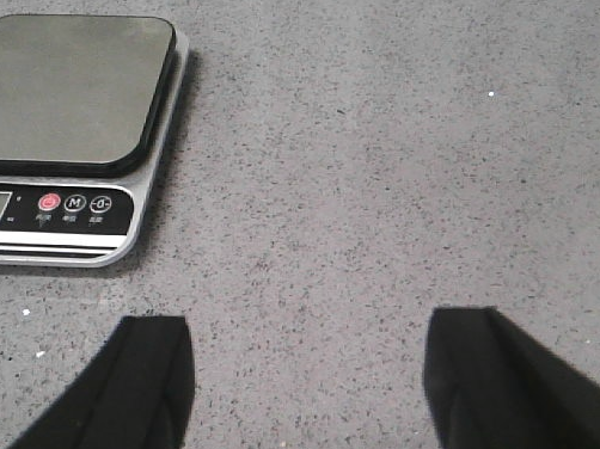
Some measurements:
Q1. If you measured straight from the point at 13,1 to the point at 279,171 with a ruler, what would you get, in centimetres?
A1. 30.2

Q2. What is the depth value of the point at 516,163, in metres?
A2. 0.376

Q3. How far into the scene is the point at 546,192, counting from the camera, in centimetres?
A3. 36.1

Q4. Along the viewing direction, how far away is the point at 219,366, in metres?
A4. 0.296

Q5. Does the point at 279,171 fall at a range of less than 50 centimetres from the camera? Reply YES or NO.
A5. YES

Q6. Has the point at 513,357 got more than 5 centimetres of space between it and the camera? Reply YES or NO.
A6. YES

